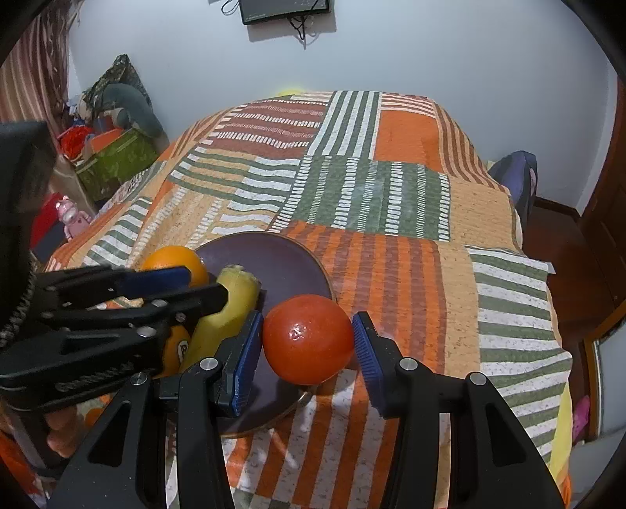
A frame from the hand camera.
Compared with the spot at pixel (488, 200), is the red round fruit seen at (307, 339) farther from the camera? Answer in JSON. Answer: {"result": false}
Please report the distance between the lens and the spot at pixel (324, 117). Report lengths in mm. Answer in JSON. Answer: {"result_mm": 406}
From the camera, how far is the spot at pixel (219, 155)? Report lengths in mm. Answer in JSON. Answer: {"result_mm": 360}
